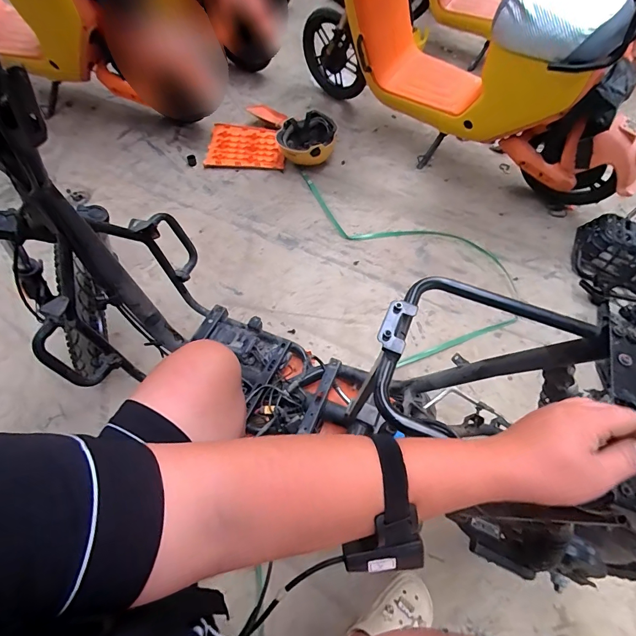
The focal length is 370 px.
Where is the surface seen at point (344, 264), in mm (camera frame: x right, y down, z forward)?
(94, -191, 1302)

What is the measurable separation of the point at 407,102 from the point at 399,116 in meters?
0.301

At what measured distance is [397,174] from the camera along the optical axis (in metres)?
1.601

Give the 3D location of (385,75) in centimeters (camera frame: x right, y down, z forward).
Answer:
(28.8, -103.3, 154.9)

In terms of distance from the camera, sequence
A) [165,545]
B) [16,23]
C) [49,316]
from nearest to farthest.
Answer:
[165,545] → [49,316] → [16,23]

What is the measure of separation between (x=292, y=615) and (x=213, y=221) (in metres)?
1.167

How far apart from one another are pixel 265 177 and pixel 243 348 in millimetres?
937

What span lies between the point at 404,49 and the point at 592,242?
1.134 metres

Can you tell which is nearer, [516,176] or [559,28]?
[559,28]

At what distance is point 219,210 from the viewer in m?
1.363

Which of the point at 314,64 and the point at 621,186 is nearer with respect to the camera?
the point at 621,186

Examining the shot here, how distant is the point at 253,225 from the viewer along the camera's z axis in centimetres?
133.5

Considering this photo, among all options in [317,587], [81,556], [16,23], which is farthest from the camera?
[16,23]

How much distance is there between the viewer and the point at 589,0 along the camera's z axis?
1.048 metres

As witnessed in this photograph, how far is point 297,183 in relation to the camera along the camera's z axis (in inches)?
58.92

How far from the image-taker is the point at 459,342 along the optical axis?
1152 millimetres

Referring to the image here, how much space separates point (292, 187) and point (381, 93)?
2.090 feet

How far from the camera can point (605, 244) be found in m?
1.326

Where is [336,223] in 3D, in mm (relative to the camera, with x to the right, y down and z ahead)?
(71, -363, 1406)

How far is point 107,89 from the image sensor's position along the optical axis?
4.548 feet

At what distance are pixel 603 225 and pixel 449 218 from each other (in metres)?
0.548

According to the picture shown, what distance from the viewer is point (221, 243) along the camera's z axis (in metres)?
1.280

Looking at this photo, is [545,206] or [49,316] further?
[545,206]
